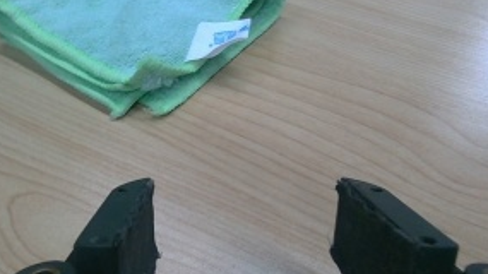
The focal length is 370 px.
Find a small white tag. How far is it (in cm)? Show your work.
Location: (218, 35)
Edges: (192, 42), (247, 37)
Size in the image = √((247 − 192)² + (42 − 37)²) = 55 px
Physical size ≈ 2.6 cm
Depth = focal length × physical size / size in the image = 370 × 2.6 / 55 = 17.5 cm
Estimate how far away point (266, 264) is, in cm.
12.5
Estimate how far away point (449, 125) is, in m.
0.161
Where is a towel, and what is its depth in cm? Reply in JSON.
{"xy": [107, 29], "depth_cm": 19.1}
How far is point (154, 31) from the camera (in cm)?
18.3
